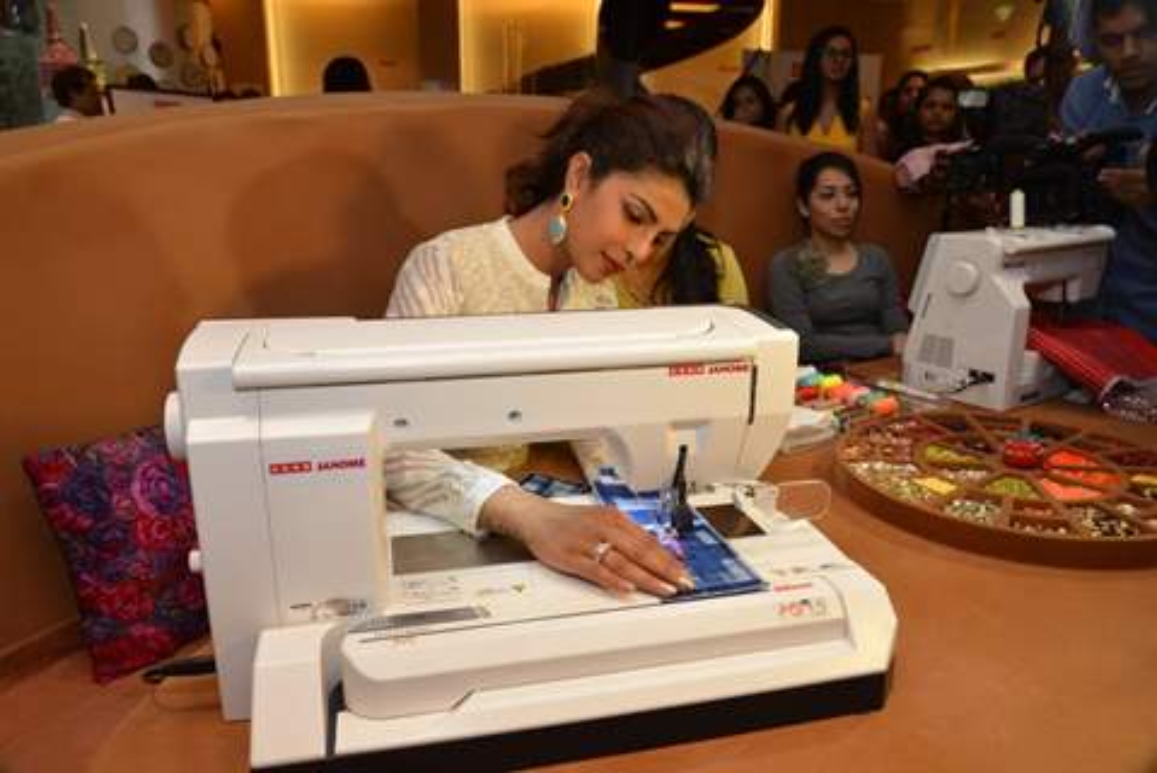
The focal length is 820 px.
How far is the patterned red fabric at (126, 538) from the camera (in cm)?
92.7
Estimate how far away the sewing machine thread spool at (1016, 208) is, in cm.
169.7
